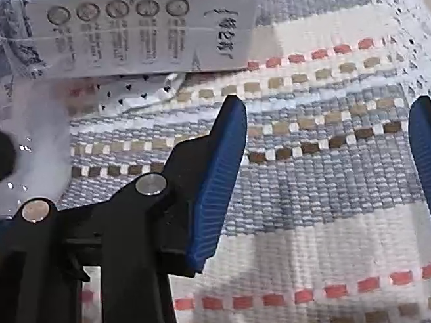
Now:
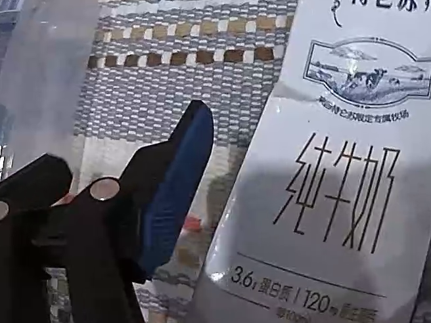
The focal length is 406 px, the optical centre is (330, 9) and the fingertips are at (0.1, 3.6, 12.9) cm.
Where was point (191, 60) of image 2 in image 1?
[104, 172]
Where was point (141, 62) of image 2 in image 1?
[69, 173]
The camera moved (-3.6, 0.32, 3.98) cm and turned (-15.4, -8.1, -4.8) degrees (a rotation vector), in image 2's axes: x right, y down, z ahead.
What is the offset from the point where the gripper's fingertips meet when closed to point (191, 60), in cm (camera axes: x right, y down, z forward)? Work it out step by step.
Match in image 1: (104, 172)
Lens distortion: too large to triangulate
Depth by eye ≈ 16.3 cm
Right of the camera ≈ -5.9 cm
Down from the camera ≈ 2.1 cm
Offset = (right, down, depth) - fingertips = (-5.9, 2.1, 16.3) - (0.1, 3.6, 12.9) = (-6.0, -1.5, 3.4) cm
Between the fingers? no
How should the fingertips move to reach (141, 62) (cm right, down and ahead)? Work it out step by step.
Match in image 1: (69, 173)
Lens distortion: too large to triangulate
Depth by eye ≈ 16.6 cm
Right of the camera ≈ -8.4 cm
Down from the camera ≈ 2.3 cm
Offset = (right, down, depth) - fingertips = (-8.4, 2.3, 16.6) - (0.1, 3.6, 12.9) = (-8.5, -1.3, 3.7) cm
Between the fingers? no
